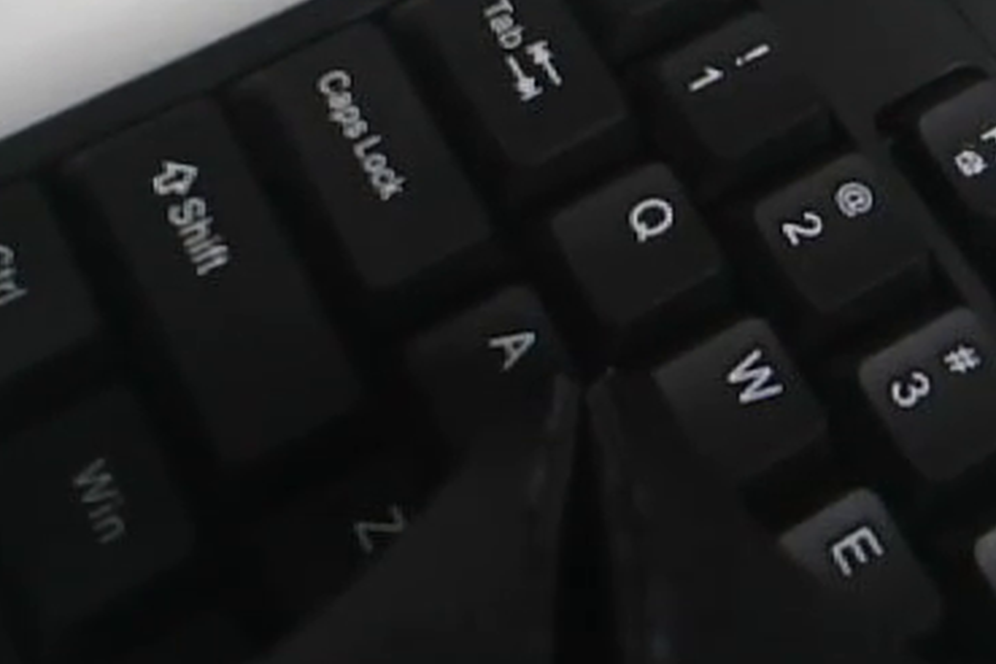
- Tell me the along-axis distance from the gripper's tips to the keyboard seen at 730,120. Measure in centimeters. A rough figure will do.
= 3
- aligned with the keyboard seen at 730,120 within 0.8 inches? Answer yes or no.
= No.
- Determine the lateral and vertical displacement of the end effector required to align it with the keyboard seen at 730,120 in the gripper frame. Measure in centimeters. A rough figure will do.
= right: 2 and up: 3
